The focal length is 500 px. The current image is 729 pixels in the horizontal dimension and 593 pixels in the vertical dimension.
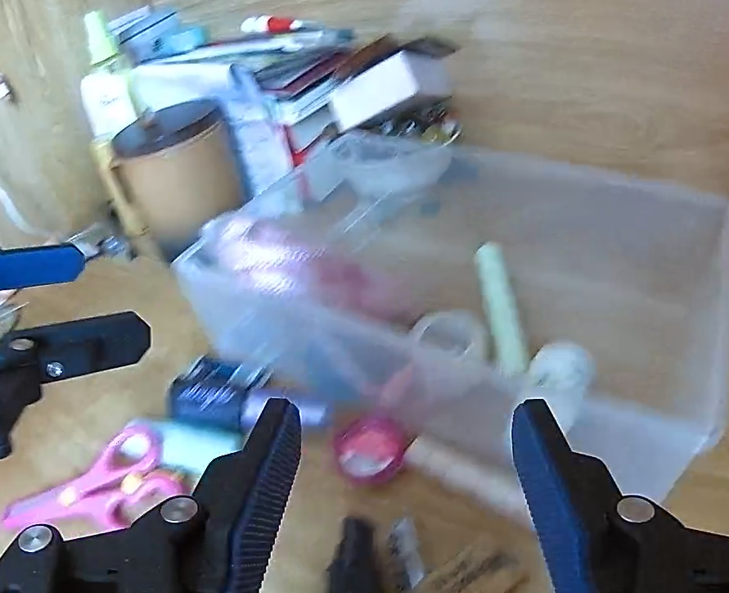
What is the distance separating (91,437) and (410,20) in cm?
39.3

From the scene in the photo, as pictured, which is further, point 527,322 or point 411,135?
point 411,135

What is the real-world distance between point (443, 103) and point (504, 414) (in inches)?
12.02

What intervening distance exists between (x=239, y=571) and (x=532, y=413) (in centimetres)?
7.0

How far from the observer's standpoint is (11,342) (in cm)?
12.5

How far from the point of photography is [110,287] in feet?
1.298

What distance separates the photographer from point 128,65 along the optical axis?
357 mm

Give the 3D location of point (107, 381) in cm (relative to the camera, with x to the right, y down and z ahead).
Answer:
(-17.5, 5.7, 30.8)

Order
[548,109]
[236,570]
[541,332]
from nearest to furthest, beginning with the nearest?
[236,570] → [541,332] → [548,109]

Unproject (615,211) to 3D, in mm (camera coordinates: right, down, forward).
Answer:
(143, -49, 262)

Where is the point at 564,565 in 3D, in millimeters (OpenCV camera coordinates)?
(33, 46, 72)

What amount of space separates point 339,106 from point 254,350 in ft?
0.677

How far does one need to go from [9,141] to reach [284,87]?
29.5cm

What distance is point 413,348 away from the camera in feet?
0.605

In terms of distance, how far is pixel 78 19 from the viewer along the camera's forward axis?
0.413 m

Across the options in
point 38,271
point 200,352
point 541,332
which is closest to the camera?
point 38,271

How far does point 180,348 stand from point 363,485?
0.542 feet

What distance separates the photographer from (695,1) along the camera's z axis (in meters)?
0.251

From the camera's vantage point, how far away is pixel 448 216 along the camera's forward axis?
0.343 m

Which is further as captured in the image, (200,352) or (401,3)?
(401,3)

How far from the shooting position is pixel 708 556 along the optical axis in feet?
0.198

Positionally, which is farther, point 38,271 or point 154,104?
point 154,104

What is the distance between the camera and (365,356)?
20.9cm
